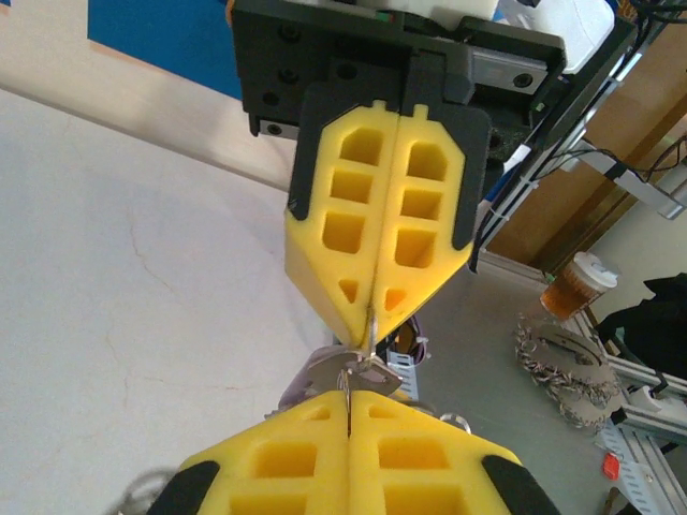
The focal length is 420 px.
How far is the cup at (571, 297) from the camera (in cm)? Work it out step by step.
Real size ≈ 13.8 cm
Edge pixels: (555, 316), (601, 264)
Size in the image = √((601 - 555)² + (316 - 264)²) = 69 px
Distance from the camera = focal length × real size / size in the image = 420 × 13.8 / 69 = 84.0 cm
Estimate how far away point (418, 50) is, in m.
0.12
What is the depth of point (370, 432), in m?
0.07
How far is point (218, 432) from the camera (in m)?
0.44
